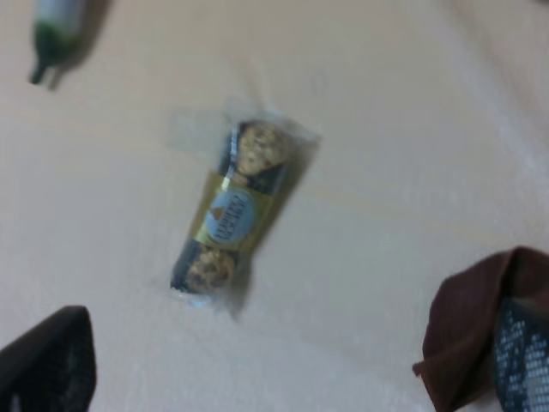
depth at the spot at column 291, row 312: 34.5 centimeters.
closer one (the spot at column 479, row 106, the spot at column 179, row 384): The spot at column 479, row 106.
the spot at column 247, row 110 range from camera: 34.7 centimeters.
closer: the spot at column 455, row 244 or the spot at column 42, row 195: The spot at column 455, row 244.
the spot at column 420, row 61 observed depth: 32.2 centimeters.
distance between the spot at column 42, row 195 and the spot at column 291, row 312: 19.8 centimeters.
